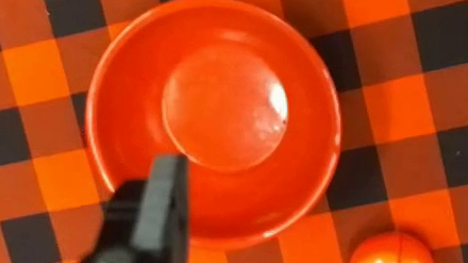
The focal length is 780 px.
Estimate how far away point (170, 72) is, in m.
0.549
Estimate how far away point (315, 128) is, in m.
0.514
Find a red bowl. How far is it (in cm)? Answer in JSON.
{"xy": [211, 85], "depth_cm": 54.5}
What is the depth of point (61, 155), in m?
0.575
